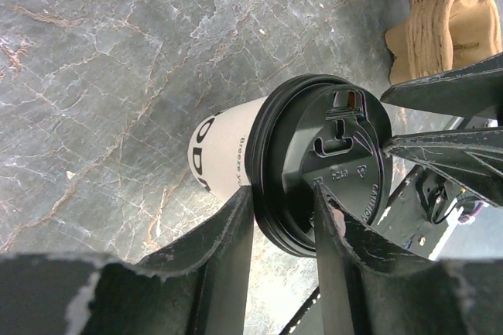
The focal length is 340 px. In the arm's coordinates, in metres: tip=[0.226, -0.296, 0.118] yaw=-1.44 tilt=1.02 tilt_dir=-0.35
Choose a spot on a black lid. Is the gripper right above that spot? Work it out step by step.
Black lid: at (321, 129)
Where the gripper would land: (282, 192)
Offset right in the picture ≈ 0.013 m
Offset up in the picture ≈ 0.028 m
Picture right, in the arm's axes = (cos(yaw), sin(yaw)) = (cos(-1.44), sin(-1.44)) = (0.130, -0.991)
Picture up, in the arm's axes = (-sin(yaw), cos(yaw)) = (0.991, 0.130)
Move = offset right · picture right + offset up · picture up = 0.013 · (0.130, -0.991) + 0.028 · (0.991, 0.130) = (0.029, -0.009) m
Target = tip + move = (0.226, -0.296) + (0.029, -0.009) = (0.255, -0.305) m
Distance to move = √(0.029² + (-0.009)²) = 0.030 m
Lined up (within 0.02 m)? 0.030 ≥ 0.02, so no
